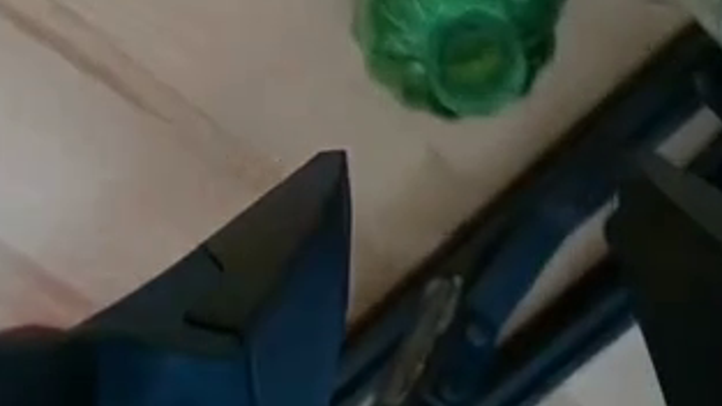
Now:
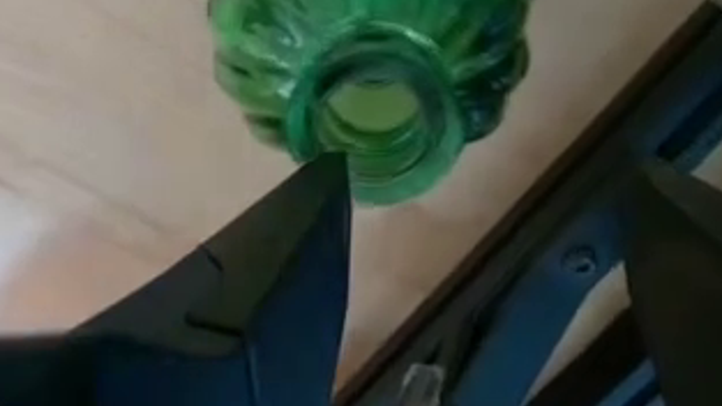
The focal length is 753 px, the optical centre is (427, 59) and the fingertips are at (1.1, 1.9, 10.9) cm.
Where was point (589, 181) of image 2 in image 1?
[581, 150]
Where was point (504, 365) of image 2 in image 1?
[512, 271]
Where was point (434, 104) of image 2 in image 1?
[511, 59]
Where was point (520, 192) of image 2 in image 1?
[530, 156]
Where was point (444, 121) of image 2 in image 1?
[515, 67]
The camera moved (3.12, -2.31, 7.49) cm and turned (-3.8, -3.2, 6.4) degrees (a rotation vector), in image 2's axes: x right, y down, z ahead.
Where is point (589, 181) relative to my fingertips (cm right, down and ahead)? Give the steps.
In image 1: (581, 150)
Lens distortion: small
Without the rotation = (581, 150) rotated by (3.8, 3.2, -6.4) degrees = (631, 80)
Shift in y = 80 - 181 = -101 px
Pixels from centre = 80 - 59 = 21 px
Depth = (focal length × move down - pixels from centre × move ahead) / shift = (753 × (-2.31) - 21 × 7.49) / (-101) = (-1739.43 - 157.29) / (-101) = -1896.72 / (-101) = 18.8 cm
Right of the camera = (x - centre x) × depth / focal length = (589 - 427) × 18.8 / 753 = 4.0 cm
Down from the camera = (y - centre y) × depth / focal length = (181 - 59) × 18.8 / 753 = 3.0 cm
From the fingertips = (right, down, depth) - fingertips = (4.0, 3.0, 18.8) - (1.1, 1.9, 10.9) = (2.9, 1.1, 7.9) cm
Between the fingers? no
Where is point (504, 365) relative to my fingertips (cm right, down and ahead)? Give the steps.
In image 1: (512, 271)
Lens distortion: small
Without the rotation = (512, 271) rotated by (3.8, 3.2, -6.4) degrees = (573, 207)
Shift in y = 207 - 365 = -158 px
Pixels from centre = 207 - 59 = 148 px
Depth = (focal length × move down - pixels from centre × move ahead) / shift = (753 × (-2.31) - 148 × 7.49) / (-158) = (-1739.43 - 1108.52) / (-158) = -2847.95 / (-158) = 18.0 cm
Right of the camera = (x - centre x) × depth / focal length = (504 - 427) × 18.0 / 753 = 1.8 cm
Down from the camera = (y - centre y) × depth / focal length = (365 - 59) × 18.0 / 753 = 7.3 cm
From the fingertips = (right, down, depth) - fingertips = (1.8, 7.3, 18.0) - (1.1, 1.9, 10.9) = (0.7, 5.4, 7.1) cm
Between the fingers? no
